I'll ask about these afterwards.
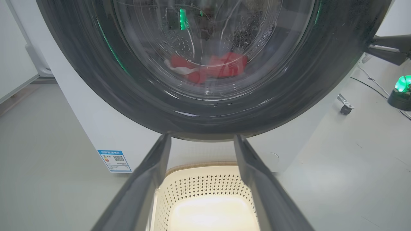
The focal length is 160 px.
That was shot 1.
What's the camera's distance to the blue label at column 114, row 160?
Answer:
41.7 cm
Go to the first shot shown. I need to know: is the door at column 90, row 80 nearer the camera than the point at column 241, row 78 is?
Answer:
yes
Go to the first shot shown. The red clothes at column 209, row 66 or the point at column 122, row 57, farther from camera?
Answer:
the red clothes at column 209, row 66
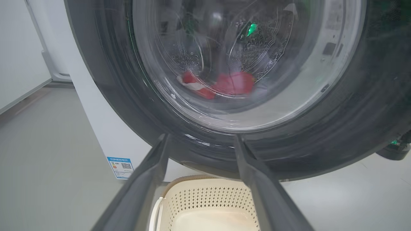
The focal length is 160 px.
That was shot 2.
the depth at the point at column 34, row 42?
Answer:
68.8 cm
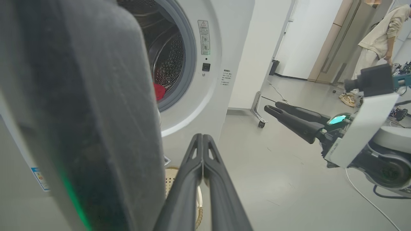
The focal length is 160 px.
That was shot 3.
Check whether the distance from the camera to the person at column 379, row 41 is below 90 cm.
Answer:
no
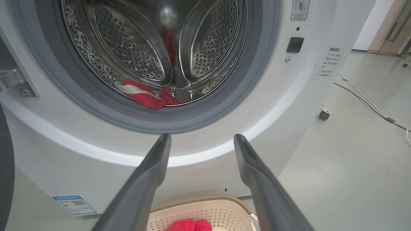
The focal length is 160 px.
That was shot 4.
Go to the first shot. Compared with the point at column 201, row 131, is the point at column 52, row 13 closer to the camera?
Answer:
yes
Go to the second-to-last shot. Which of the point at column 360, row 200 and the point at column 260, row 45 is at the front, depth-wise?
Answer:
the point at column 360, row 200
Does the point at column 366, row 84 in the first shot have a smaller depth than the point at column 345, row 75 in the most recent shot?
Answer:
yes
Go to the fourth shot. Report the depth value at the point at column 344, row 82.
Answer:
137.8 cm
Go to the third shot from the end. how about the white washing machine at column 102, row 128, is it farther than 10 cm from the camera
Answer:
yes
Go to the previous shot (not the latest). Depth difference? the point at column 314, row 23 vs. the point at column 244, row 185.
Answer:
206.9 cm
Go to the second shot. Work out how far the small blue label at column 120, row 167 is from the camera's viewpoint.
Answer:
43.1 cm
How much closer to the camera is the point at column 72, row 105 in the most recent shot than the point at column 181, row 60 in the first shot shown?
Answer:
9.7 cm
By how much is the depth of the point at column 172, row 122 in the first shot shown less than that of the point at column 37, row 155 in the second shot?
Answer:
22.0 cm
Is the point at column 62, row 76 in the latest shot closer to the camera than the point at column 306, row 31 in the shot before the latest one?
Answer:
yes
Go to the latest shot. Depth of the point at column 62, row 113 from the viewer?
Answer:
23.3 cm
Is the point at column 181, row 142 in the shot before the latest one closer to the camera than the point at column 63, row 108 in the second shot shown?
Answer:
yes
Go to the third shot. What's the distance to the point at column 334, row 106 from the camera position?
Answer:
209.7 cm
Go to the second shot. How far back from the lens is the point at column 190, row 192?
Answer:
39.2 cm
